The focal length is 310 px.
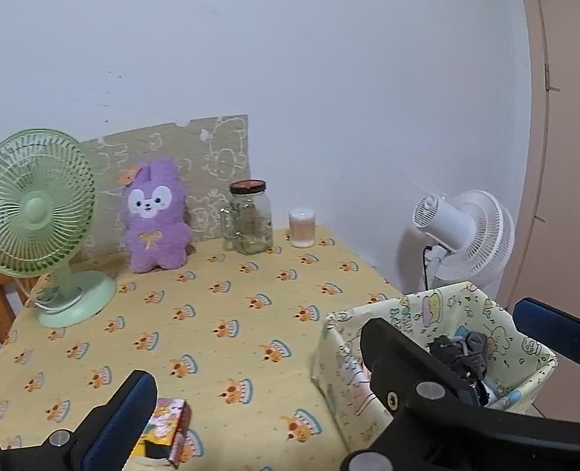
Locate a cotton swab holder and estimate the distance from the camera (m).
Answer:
(302,228), 0.643 m

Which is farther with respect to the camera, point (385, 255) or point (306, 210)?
point (385, 255)

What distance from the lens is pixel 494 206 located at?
26.34 inches

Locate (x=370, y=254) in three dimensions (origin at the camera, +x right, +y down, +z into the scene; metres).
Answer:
(0.235, 0.052, 0.877)

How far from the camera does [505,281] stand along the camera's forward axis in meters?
1.09

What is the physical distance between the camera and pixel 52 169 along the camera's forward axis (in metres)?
0.33

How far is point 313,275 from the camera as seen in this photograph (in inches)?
21.23

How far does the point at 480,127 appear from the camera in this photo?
84.5 centimetres

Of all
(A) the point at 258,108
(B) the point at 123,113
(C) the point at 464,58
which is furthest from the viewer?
(C) the point at 464,58

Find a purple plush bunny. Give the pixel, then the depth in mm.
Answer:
(154, 218), 548 mm

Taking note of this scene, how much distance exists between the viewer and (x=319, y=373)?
28.9cm

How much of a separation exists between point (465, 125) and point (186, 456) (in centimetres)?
105.7

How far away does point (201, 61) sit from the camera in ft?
1.84

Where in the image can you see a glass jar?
[249, 226]

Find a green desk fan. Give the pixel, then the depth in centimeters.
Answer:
(34, 221), 30.8 centimeters

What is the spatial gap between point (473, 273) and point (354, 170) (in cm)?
39.2

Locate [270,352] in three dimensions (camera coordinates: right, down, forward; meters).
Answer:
(-0.024, 0.145, 0.363)

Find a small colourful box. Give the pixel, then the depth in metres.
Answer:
(167, 431), 0.226 metres

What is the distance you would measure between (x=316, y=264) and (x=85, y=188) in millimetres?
422

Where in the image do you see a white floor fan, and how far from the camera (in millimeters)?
(470, 241), 700 millimeters

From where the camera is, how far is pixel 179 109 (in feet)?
1.92

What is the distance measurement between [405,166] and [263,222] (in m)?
0.46
